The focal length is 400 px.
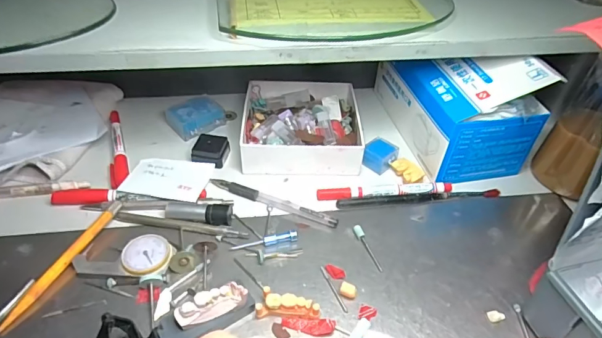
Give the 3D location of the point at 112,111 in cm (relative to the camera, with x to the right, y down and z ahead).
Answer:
(-22.6, -6.8, 48.4)

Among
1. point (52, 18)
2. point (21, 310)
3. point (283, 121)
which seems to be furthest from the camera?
point (283, 121)

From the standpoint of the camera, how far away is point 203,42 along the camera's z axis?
344 mm

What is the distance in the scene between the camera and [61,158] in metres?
0.409

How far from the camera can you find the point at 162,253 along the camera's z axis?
0.332 metres

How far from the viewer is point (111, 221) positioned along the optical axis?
363mm

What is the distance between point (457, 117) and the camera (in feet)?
1.213

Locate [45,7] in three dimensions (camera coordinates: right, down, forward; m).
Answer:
(-0.234, -0.148, 0.370)

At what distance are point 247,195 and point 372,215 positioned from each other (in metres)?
0.122

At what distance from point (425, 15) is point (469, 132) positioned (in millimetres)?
116

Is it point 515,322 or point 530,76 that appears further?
point 530,76

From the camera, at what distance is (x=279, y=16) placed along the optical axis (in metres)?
0.354

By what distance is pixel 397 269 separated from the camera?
0.339 meters

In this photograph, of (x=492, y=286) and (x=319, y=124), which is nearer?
(x=492, y=286)

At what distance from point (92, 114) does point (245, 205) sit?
8.46 inches

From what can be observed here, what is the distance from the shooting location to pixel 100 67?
0.325 meters

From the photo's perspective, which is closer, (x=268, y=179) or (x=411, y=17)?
(x=411, y=17)

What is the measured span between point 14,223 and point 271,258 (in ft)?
0.761

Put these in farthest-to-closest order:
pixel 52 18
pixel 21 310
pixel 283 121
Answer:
pixel 283 121 > pixel 52 18 > pixel 21 310

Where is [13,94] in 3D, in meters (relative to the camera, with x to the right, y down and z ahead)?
(-0.331, -0.086, 0.463)

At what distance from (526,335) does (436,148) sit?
18.1 centimetres

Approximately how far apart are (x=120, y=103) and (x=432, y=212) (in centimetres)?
39.0

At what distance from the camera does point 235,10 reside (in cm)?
36.5
